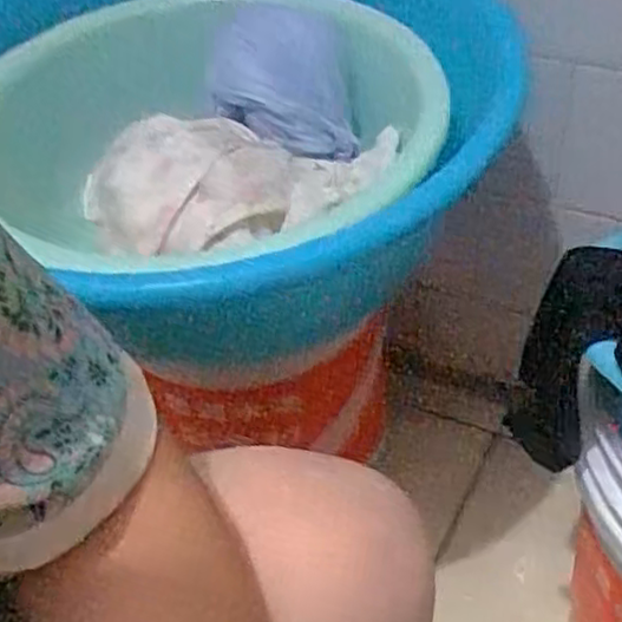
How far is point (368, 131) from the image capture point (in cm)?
67.2

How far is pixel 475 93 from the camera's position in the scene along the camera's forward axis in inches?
31.00

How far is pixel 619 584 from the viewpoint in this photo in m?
0.59

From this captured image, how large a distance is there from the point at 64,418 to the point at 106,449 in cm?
1.9

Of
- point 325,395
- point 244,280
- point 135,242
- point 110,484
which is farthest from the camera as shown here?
point 325,395

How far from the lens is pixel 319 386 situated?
0.76 m

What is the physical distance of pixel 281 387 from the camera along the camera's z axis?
74.6 centimetres

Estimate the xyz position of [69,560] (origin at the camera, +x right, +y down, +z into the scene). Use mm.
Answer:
(-89, 92, 311)

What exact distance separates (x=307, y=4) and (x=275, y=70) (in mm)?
76

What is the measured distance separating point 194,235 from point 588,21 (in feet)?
1.28

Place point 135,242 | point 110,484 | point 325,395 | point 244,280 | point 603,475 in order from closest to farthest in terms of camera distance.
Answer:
point 110,484, point 603,475, point 135,242, point 244,280, point 325,395

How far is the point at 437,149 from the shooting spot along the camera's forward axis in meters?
0.62

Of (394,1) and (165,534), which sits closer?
(165,534)

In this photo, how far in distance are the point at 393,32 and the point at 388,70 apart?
0.03 metres

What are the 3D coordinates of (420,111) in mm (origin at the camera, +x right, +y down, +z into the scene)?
(85, -154, 649)

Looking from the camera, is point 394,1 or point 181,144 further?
point 394,1

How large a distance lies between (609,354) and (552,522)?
0.45 metres

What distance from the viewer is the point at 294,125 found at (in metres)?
0.68

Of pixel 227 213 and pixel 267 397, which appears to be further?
pixel 267 397

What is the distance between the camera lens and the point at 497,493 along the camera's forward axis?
898 millimetres

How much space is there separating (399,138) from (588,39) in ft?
0.72

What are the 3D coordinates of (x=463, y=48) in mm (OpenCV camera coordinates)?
(135, -232, 741)

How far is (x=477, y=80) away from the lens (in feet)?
2.51
